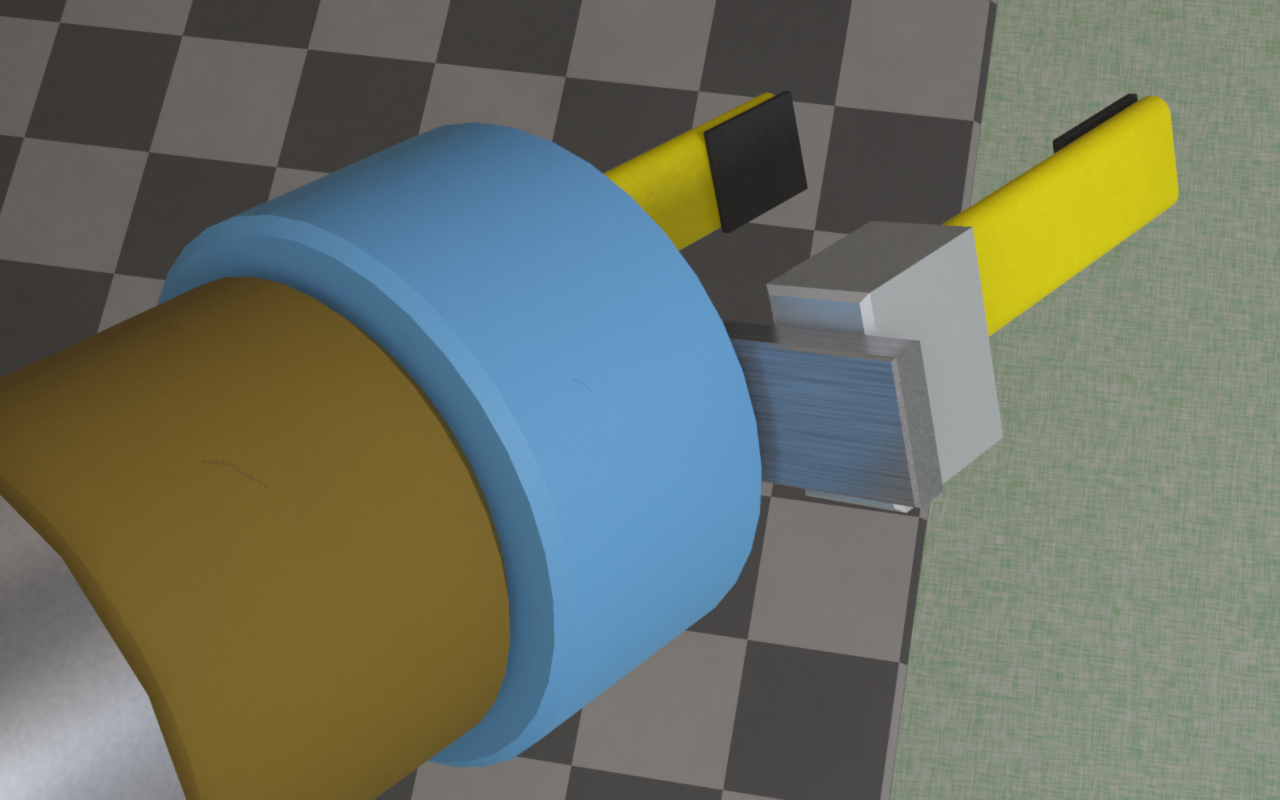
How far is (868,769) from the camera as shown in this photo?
0.585 m

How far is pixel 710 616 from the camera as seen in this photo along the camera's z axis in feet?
1.986

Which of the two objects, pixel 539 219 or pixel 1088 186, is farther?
pixel 1088 186

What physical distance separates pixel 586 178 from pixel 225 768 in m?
0.087

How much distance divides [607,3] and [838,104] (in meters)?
0.087

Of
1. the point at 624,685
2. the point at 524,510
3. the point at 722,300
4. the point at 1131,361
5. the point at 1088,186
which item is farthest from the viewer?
the point at 1131,361

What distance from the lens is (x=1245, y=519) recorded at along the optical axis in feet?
4.901

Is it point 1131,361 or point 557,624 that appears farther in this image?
point 1131,361

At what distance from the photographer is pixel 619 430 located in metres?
0.238

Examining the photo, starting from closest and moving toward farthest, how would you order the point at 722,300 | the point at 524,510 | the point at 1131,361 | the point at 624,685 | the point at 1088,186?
the point at 524,510, the point at 1088,186, the point at 624,685, the point at 722,300, the point at 1131,361

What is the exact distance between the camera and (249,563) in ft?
0.691

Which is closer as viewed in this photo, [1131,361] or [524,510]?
[524,510]

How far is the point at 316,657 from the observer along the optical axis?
8.44 inches

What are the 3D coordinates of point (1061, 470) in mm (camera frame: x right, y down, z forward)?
(314, 53, 1521)

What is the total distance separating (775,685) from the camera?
1.955 feet

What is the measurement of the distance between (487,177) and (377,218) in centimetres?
1.7

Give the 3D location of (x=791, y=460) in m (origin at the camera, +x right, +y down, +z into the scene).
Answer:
(0.019, 0.008, 0.257)

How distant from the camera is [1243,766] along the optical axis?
1432 millimetres

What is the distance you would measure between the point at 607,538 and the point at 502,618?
0.015 m

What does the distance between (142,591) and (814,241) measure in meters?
0.459

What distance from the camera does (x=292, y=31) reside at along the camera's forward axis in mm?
692

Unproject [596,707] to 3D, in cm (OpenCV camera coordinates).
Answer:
(-1.3, 9.0, 59.9)
